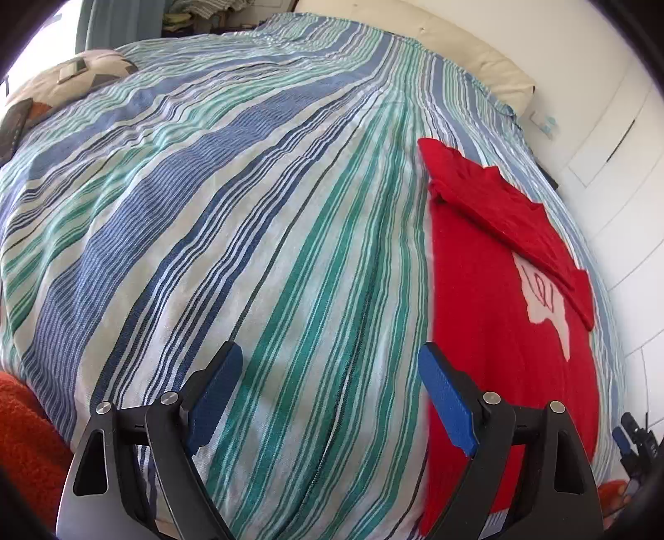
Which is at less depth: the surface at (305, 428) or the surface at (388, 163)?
The surface at (305, 428)
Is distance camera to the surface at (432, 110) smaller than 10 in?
No
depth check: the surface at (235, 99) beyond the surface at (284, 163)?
Yes
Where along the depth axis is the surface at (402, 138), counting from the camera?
12.9 in
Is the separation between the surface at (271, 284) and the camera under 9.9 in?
Yes
